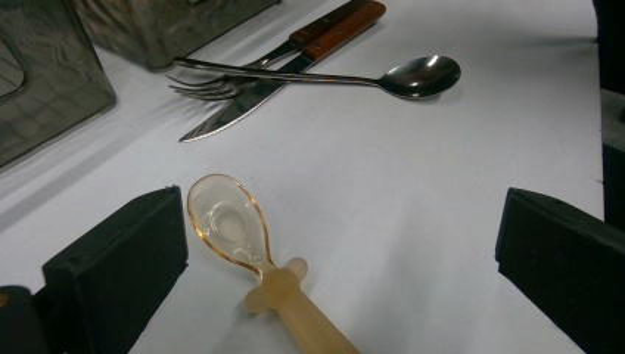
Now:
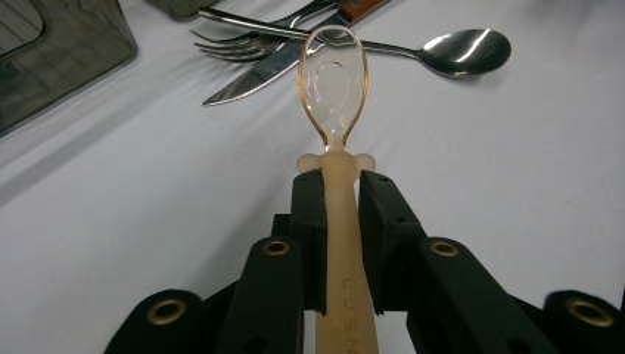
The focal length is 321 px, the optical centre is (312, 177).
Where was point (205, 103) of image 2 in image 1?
[181, 140]
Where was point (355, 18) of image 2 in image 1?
[318, 57]
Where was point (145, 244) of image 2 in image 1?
hidden
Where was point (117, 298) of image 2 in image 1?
hidden
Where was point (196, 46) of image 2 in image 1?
[174, 89]
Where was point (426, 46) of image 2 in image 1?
[386, 75]
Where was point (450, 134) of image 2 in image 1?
[416, 149]
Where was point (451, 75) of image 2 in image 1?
[411, 97]
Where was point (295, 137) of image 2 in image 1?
[269, 163]
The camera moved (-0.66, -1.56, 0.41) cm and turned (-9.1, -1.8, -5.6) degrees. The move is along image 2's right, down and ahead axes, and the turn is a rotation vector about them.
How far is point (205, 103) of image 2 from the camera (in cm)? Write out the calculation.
In image 1: (181, 140)
Lens distortion: small
Corrected for the turn = (181, 140) rotated by (9.1, 1.8, 5.6) degrees = (195, 75)
Disparity in y = 75 − 103 = -28 px
Pixels from centre = 75 − 177 = -102 px
Depth = (focal length × move down − pixels from centre × move ahead) ÷ disparity = (321 × (-1.56) − (-102) × 0.41) ÷ (-28) = (-500.76 − (-41.82)) ÷ (-28) = -458.94 ÷ (-28) = 16.4 cm
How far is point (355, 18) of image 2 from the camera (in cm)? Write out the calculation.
In image 1: (318, 57)
Lens distortion: small
Corrected for the turn = (318, 57) rotated by (9.1, 1.8, 5.6) degrees = (344, -4)
Disparity in y = -4 − 18 = -22 px
Pixels from centre = -4 − 177 = -181 px
Depth = (focal length × move down − pixels from centre × move ahead) ÷ disparity = (321 × (-1.56) − (-181) × 0.41) ÷ (-22) = (-500.76 − (-74.21)) ÷ (-22) = -426.55 ÷ (-22) = 19.4 cm
